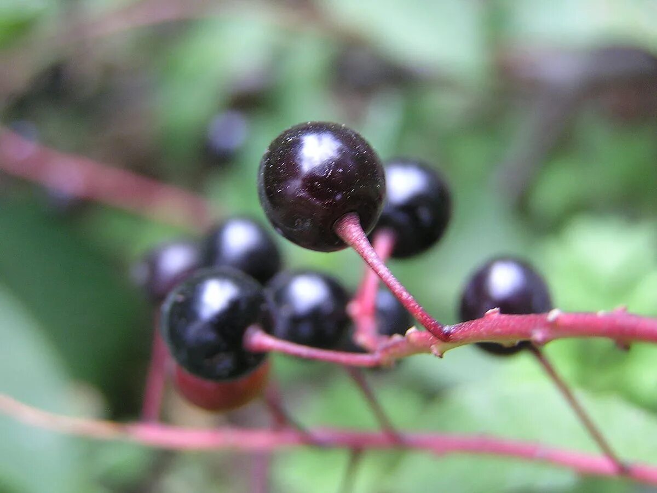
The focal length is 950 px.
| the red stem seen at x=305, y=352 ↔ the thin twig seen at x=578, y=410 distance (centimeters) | 2 |
